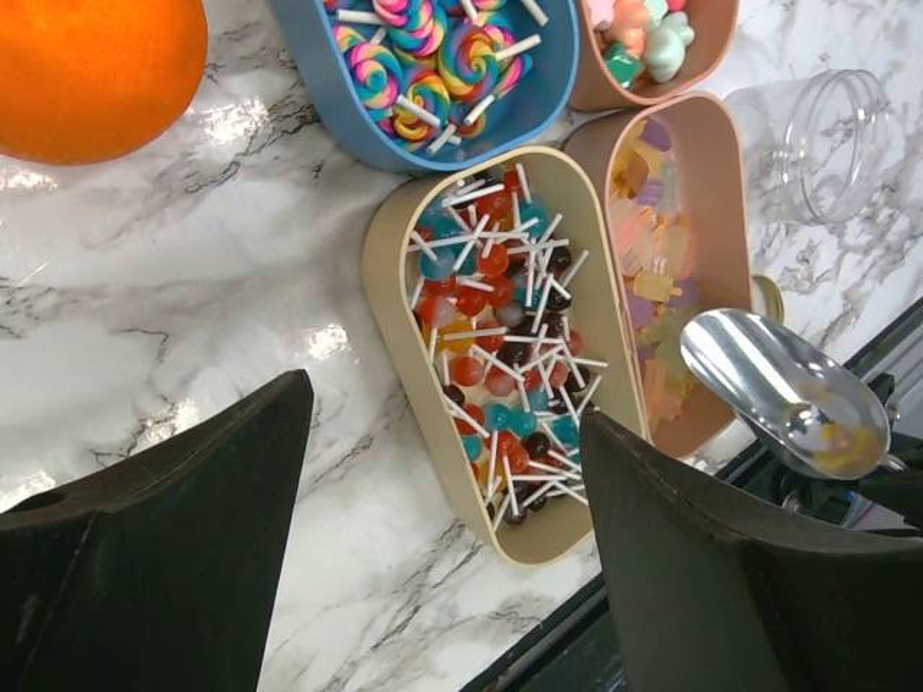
Could you tell me how far apart the beige tray at (563, 525) and the shiny metal scoop at (815, 411) really are? Reply in plain English. Measured in 3D, the distance from the beige tray at (563, 525) to the shiny metal scoop at (815, 411) is 14.0 centimeters.
I'd like the distance from the camera to the beige tray at (563, 525). Reply in plain English. From the viewpoint of this photo, the beige tray at (563, 525) is 29.3 centimeters away.
Looking at this photo, what's the depth of the shiny metal scoop at (815, 411)? Reply in plain English. From where the picture was taken, the shiny metal scoop at (815, 411) is about 28.4 centimeters away.
What is the real-world size of the shiny metal scoop at (815, 411) at its longest? Reply in plain English. The overall length of the shiny metal scoop at (815, 411) works out to 11.1 centimeters.
